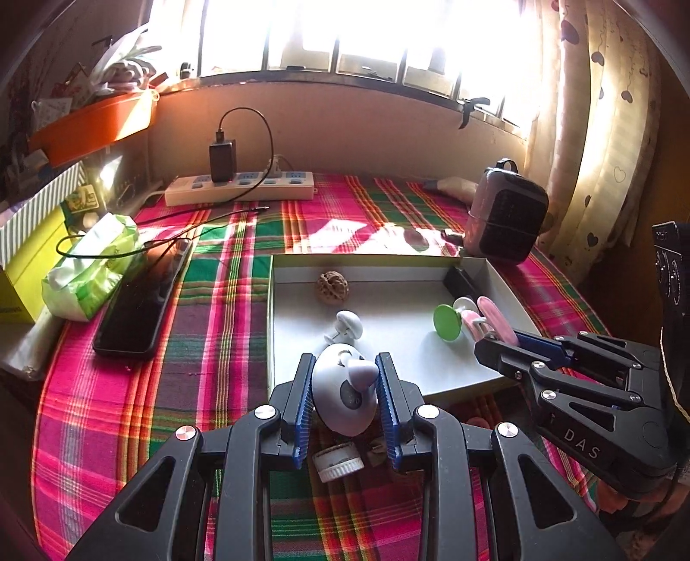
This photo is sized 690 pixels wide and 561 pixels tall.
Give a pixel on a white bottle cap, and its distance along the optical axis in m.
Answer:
(339,462), 0.124 m

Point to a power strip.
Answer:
(239, 188)

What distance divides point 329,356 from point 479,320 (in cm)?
10.5

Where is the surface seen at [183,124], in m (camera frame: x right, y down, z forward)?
(-0.328, -0.342, 0.383)

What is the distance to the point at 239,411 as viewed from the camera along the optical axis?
159 mm

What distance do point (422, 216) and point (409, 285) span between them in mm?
201

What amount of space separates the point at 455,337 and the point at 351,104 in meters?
0.477

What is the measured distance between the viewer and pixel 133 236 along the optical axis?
0.748 ft

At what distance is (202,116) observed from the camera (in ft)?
1.268

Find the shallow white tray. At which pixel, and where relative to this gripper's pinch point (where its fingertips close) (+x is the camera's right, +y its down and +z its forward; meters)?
[388,337], offset (0.037, 0.002, 0.094)

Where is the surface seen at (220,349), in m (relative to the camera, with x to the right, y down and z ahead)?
(-0.099, 0.044, 0.191)

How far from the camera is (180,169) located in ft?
1.450

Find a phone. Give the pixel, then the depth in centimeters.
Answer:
[138, 302], 19.7 centimeters

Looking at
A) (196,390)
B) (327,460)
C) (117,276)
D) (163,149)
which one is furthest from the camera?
(163,149)

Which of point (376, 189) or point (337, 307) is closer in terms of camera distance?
point (337, 307)

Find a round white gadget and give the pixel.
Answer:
(343,395)

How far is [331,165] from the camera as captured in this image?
51.4 cm

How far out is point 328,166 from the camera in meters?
0.515

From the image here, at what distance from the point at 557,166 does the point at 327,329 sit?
0.526m

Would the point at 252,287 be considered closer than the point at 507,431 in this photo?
No

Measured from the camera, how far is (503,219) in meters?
0.293

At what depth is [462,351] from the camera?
0.222 meters

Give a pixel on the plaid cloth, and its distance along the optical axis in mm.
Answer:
[194, 345], 190 mm
